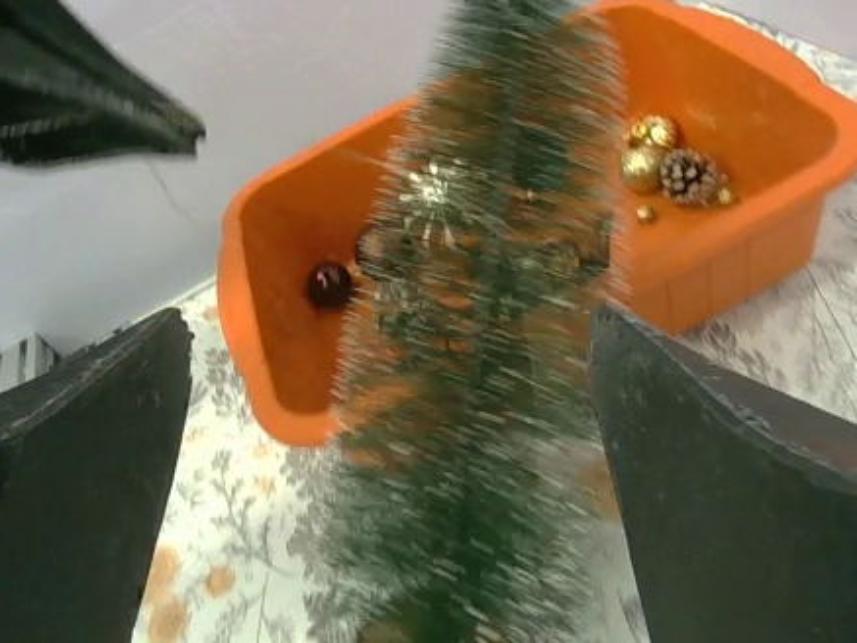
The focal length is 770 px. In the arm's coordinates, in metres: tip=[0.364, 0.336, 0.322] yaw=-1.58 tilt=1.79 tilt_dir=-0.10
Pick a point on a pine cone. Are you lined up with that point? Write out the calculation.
Pine cone: at (693, 179)
Going straight down, the gripper lands: below the image
Offset right in the image: about 0.132 m
Offset up in the image: about 0.339 m
Image right, in the arm's axes = (cos(yaw), sin(yaw)) = (cos(-1.58), sin(-1.58)) = (-0.009, -1.000)
Image up, in the arm's axes = (-sin(yaw), cos(yaw)) = (1.000, -0.009)
Move = offset right * image right + offset up * image up = 0.132 * (-0.009, -1.000) + 0.339 * (1.000, -0.009) = (0.338, -0.135) m
Target = tip + move = (0.364, 0.336) + (0.338, -0.135) = (0.702, 0.201) m
Length of the move = sqrt(0.338^2 + (-0.135)^2) = 0.364 m
Lined up (within 0.02 m)? 0.364 >= 0.02, so no
